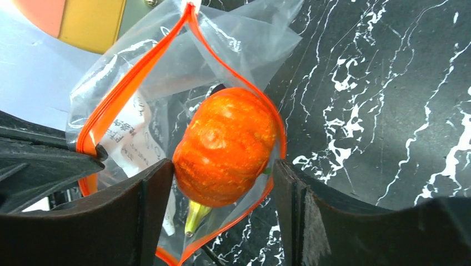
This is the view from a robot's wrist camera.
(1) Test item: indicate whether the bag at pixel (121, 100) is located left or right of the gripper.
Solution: left
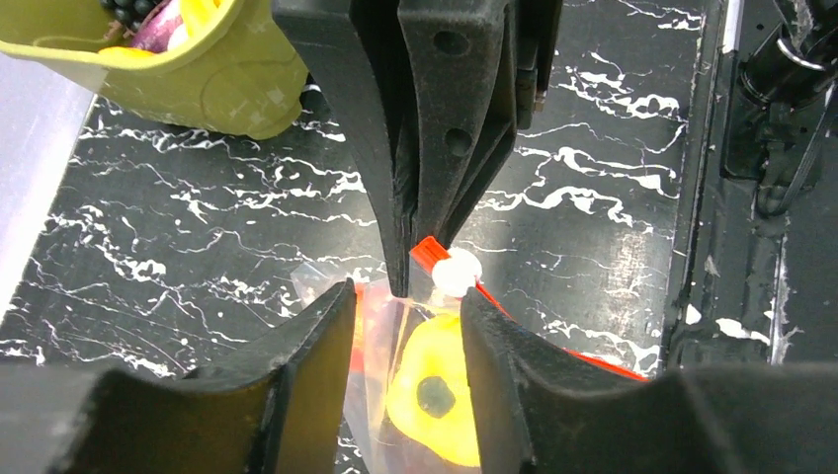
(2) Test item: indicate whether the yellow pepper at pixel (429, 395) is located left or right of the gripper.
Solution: right
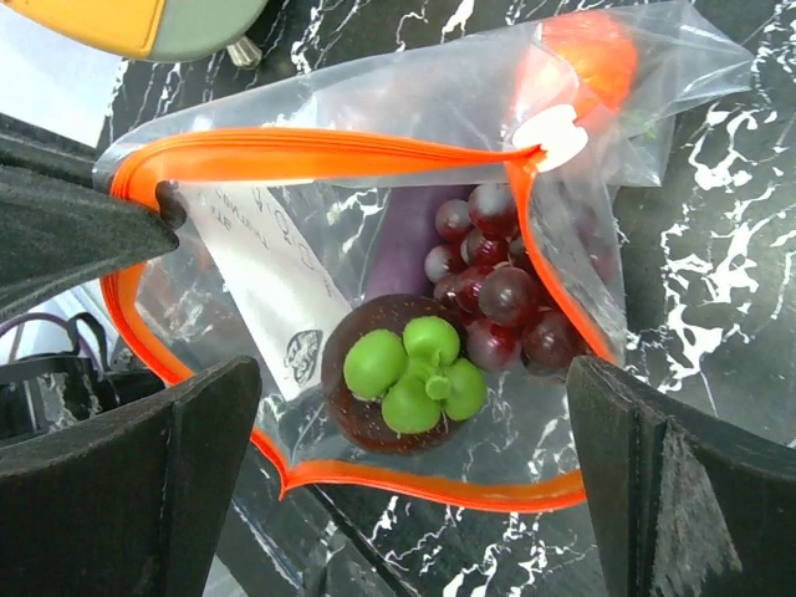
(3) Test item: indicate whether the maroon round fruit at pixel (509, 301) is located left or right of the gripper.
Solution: right
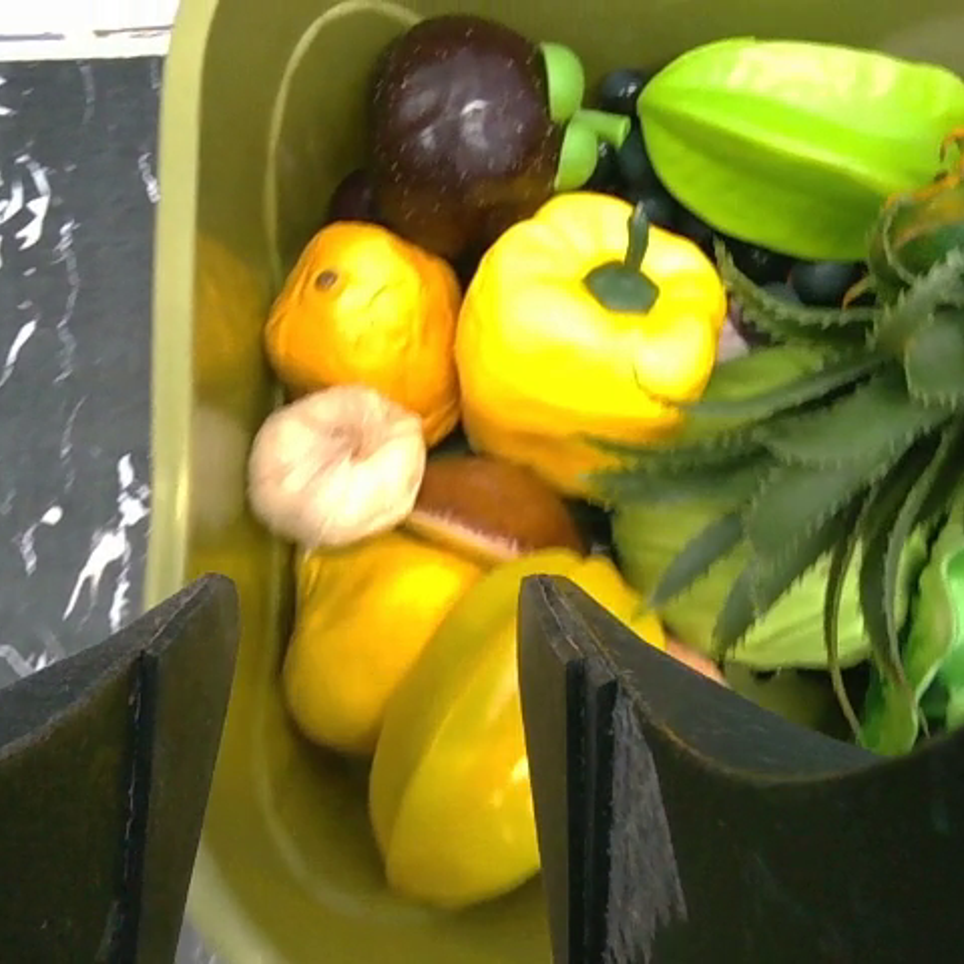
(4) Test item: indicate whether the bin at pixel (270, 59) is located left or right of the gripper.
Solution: left
